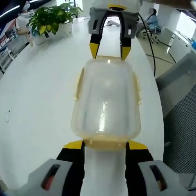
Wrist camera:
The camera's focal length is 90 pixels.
between the white table at (34, 89) and the spot at pixel (79, 150) which is further from camera
A: the white table at (34, 89)
B: the spot at pixel (79, 150)

A

In this picture, how far from the camera is the spot at pixel (157, 47)?
A: 90.1 cm
B: 197.6 cm

B

Estimate, in the real 3D scene, the distance from the spot at pixel (128, 58) to the white table at (34, 89).
A: 39.6 cm
B: 20.7 cm

A

What margin of depth does the spot at pixel (163, 100) have over the spot at pixel (54, 166)?
A: 37.5 cm
B: 20.6 cm

B

Camera-to-spot at pixel (128, 58) range?
A: 31.2 cm
B: 20.5 cm

A

Compute the norm of the vector from the spot at pixel (79, 150) to the spot at pixel (54, 166).
A: 3.8 cm
B: 14.6 cm
C: 28.5 cm
D: 7.5 cm

A

The spot at pixel (68, 133) from the spot at pixel (163, 100), distance?
A: 33.3 cm
B: 7.7 cm
C: 16.0 cm

A

For this image, determine the depth of the spot at pixel (47, 107).
A: 15.3 cm
B: 23.1 cm

B

